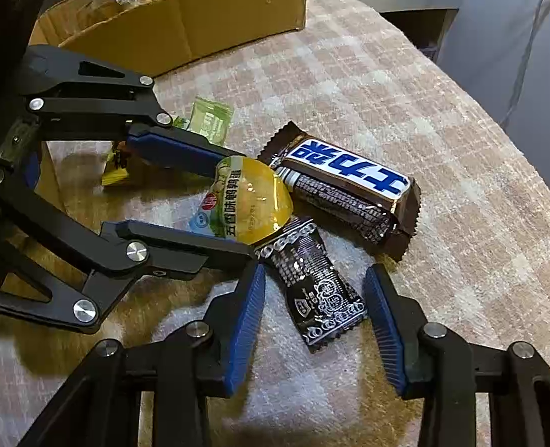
distance camera to pixel (249,296) ... 10.0 cm
snack packet position in the image ... (249,198)
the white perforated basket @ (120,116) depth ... Can't see any white perforated basket
box position in the image ... (209,13)
pixel (459,337) depth (from camera) ... 6.9 cm
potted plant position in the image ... Not found
